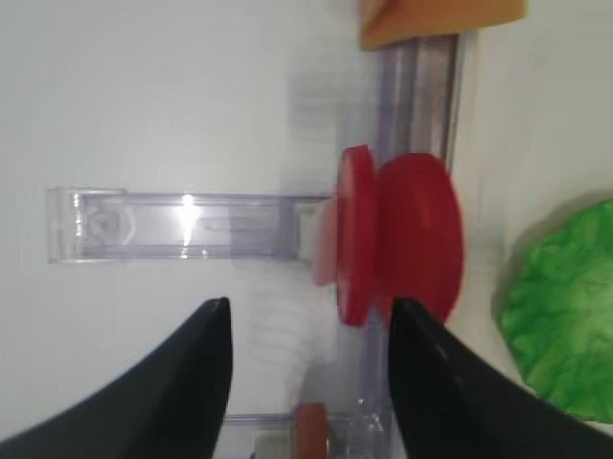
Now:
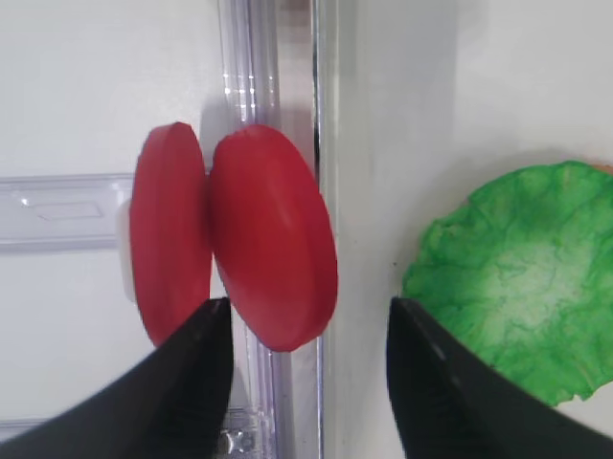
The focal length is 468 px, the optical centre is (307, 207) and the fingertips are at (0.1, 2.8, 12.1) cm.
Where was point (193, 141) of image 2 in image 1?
[372, 161]
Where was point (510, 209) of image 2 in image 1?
[595, 234]
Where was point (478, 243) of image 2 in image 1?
[569, 261]
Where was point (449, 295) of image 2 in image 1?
[544, 305]
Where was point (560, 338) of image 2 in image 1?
out of view
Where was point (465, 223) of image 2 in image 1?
[559, 243]
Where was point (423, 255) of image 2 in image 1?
[525, 269]
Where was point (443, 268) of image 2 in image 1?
[540, 281]
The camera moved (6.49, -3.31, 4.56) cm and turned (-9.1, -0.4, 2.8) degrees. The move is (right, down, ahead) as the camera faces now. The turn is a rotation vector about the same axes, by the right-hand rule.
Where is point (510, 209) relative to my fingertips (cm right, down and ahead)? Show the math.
Same point in image 1: (595, 234)
Lens distortion: small
Without the rotation = (595, 234) rotated by (9.1, 0.4, -2.8) degrees = (600, 145)
Disparity in x = 600 - 510 = 90 px
Pixels from centre = 600 - 307 = 293 px
Depth = (focal length · move right - pixels from centre · move ahead) / disparity = (468 · 6.49 - 293 · 4.56) / 90 = (3037.32 - 1336.08) / 90 = 1701.24 / 90 = 18.9 cm
Right of the camera = (x - centre x) · depth / focal length = (510 - 307) · 18.9 / 468 = 8.2 cm
Down from the camera = (y - centre y) · depth / focal length = (209 - 207) · 18.9 / 468 = 0.1 cm
From the fingertips = (right, down, depth) - fingertips = (8.2, 0.1, 18.9) - (0.1, 2.8, 12.1) = (8.1, -2.7, 6.8) cm
Between the fingers? no
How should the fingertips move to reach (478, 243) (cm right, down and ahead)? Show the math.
Same point in image 1: (569, 261)
Lens distortion: small
Without the rotation = (569, 261) rotated by (9.1, 0.4, -2.8) degrees = (573, 174)
Disparity in x = 573 - 478 = 95 px
Pixels from centre = 573 - 307 = 266 px
Depth = (focal length · move right - pixels from centre · move ahead) / disparity = (468 · 6.49 - 266 · 4.56) / 95 = (3037.32 - 1212.96) / 95 = 1824.36 / 95 = 19.2 cm
Right of the camera = (x - centre x) · depth / focal length = (478 - 307) · 19.2 / 468 = 7.0 cm
Down from the camera = (y - centre y) · depth / focal length = (243 - 207) · 19.2 / 468 = 1.5 cm
From the fingertips = (right, down, depth) - fingertips = (7.0, 1.5, 19.2) - (0.1, 2.8, 12.1) = (6.9, -1.3, 7.1) cm
Between the fingers? no
